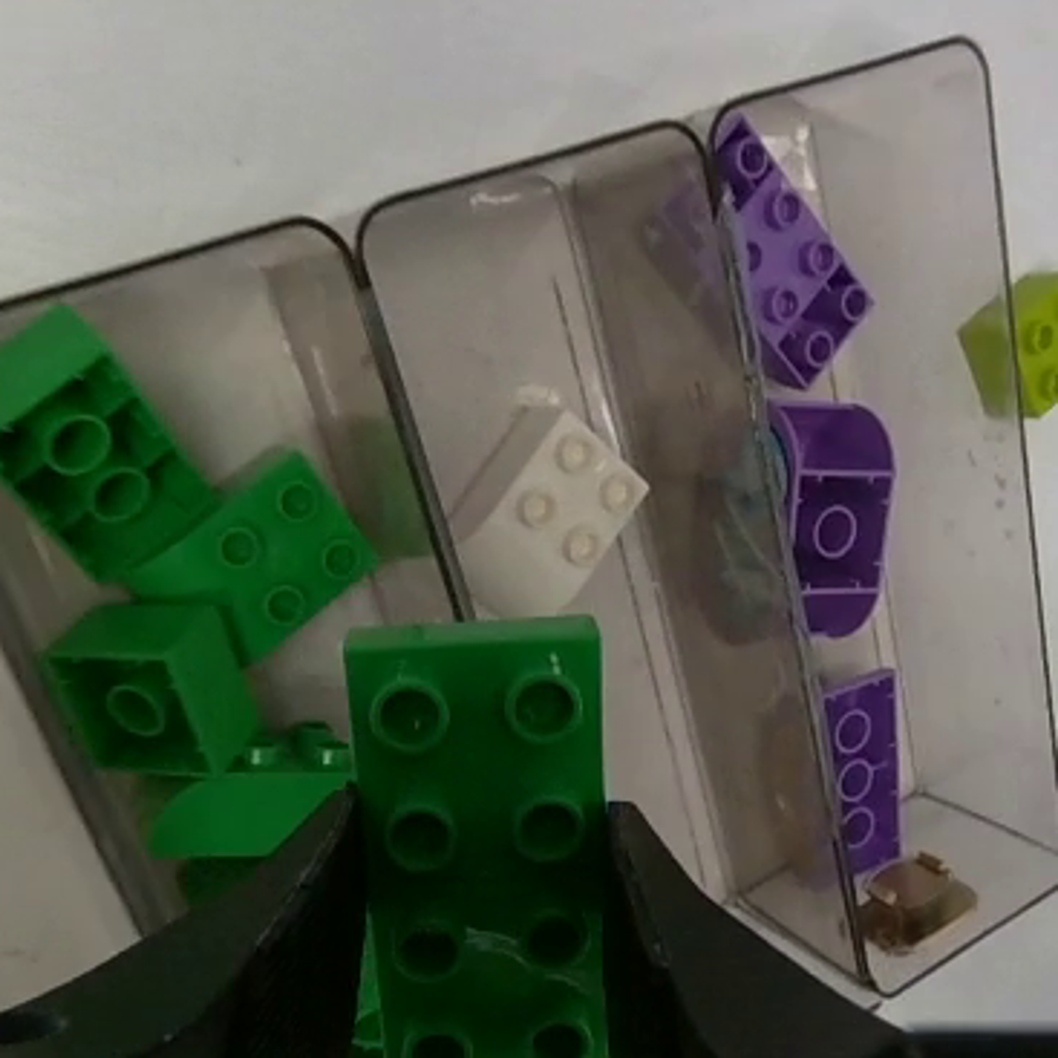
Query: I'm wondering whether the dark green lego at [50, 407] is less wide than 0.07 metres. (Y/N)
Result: Y
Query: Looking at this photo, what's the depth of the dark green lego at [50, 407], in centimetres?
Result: 20.9 centimetres from the camera.
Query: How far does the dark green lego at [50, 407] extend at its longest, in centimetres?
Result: I make the dark green lego at [50, 407] about 5.0 centimetres.
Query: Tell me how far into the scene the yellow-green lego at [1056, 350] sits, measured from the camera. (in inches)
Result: The camera is 13.2 inches from the yellow-green lego at [1056, 350].
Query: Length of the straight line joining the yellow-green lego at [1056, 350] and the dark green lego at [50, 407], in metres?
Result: Estimated: 0.282 metres.
